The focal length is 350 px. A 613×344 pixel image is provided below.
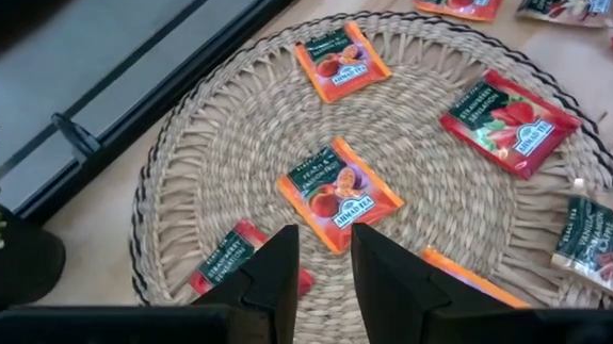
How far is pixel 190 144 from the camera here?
0.319 m

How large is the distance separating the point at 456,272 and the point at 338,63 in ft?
0.659

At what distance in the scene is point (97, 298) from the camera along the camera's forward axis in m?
0.275

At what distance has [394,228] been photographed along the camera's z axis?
0.815ft

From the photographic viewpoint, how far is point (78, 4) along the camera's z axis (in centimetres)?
199.7

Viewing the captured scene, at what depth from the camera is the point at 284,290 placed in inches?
2.64

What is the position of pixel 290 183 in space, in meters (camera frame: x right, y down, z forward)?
(-0.013, 0.009, 0.274)

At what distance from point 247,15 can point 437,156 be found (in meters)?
0.246

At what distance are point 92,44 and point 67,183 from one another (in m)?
1.876

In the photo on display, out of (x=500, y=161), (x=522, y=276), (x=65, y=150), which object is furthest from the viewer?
(x=65, y=150)

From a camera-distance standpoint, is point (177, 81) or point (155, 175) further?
point (177, 81)

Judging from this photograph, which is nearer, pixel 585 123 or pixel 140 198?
pixel 585 123

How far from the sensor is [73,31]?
6.187 ft

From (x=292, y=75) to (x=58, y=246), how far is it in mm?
262

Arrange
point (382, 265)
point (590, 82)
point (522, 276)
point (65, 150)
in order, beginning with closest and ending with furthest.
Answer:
point (382, 265) → point (522, 276) → point (590, 82) → point (65, 150)

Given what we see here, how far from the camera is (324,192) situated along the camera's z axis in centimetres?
26.4

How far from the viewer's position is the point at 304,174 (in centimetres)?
27.5

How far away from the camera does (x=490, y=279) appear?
0.729ft

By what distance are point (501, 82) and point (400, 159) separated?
0.334 feet

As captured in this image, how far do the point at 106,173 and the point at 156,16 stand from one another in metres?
1.783

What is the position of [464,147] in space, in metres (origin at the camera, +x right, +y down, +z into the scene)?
(0.120, -0.019, 0.266)

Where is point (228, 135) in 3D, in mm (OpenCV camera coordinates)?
(-71, -33, 316)

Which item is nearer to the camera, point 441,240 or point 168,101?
point 441,240
